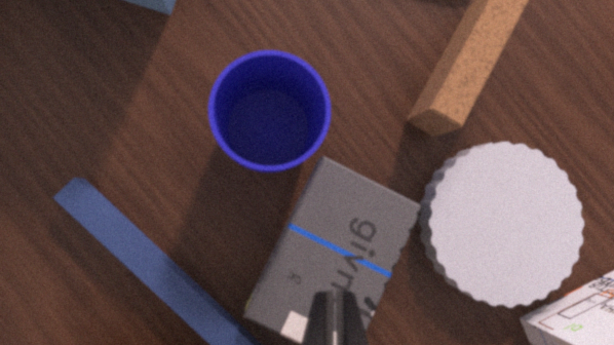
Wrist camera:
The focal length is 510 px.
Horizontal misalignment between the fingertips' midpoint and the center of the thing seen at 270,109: 0.05 m
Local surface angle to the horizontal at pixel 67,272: 0 degrees
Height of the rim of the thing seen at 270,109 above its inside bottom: 0.04 m
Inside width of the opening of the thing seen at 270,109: 0.03 m
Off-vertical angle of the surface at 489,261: 90 degrees
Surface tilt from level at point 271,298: 0 degrees
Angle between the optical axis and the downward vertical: 5 degrees
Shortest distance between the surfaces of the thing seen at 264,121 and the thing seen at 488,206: 0.05 m
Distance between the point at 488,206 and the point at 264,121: 0.09 m
